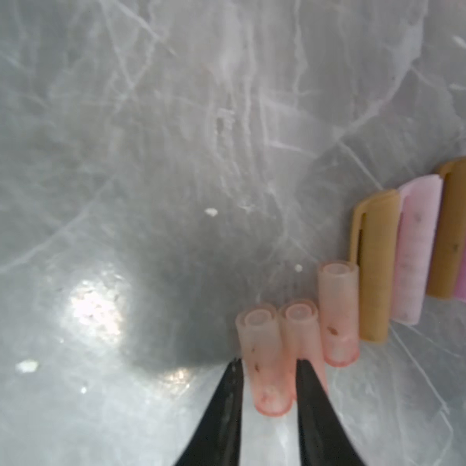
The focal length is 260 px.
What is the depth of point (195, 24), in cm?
7.8
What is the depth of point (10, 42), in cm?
6.8
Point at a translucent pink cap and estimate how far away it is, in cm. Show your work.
Pixel: (257, 322)
Edge pixels: (254, 308), (276, 416)
Span in the image = sqrt((276 - 254)^2 + (416 - 308)^2) = 110 px
Physical span: about 3.9 cm
Depth = focal length * physical span / span in the image = 260 * 3.9 / 110 = 9.2 cm
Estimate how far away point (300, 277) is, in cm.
10.4
